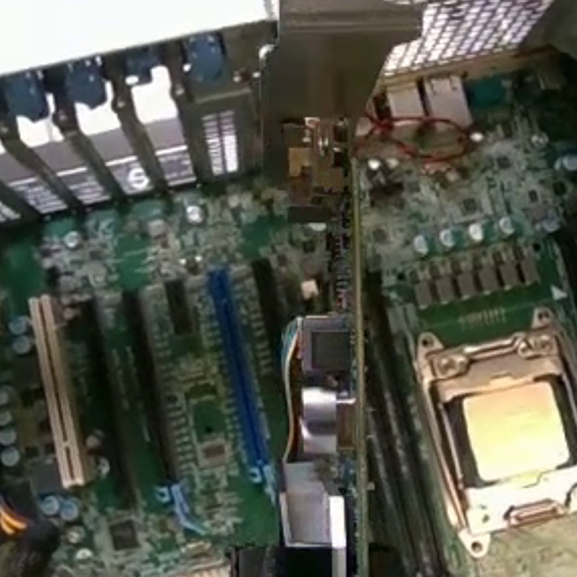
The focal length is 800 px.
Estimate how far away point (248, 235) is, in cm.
37.9
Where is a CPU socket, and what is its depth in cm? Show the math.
Pixel: (509, 414)
Opposite edges: (497, 341), (536, 521)
Apparent size = √((536 − 497)² + (521 − 341)²) = 184 px
Physical size ≈ 8.2 cm
Distance = focal length × physical size / apparent size = 800 × 8.2 / 184 = 35.7 cm
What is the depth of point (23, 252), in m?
0.38
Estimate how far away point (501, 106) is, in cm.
38.5
